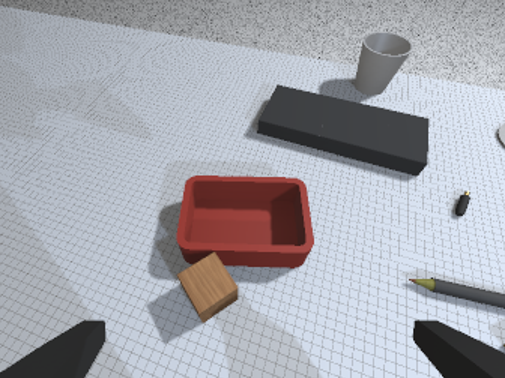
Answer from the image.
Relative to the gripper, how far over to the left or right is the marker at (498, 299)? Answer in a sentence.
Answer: Relative to the jaws, the side-to-side position of the marker at (498, 299) is 10.1 in right.
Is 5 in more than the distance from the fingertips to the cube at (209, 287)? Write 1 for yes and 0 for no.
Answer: 0
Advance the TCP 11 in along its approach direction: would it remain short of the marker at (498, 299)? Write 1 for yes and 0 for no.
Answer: 0
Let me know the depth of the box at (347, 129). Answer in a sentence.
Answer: The box at (347, 129) lies at roughly 16.0 in from the camera.
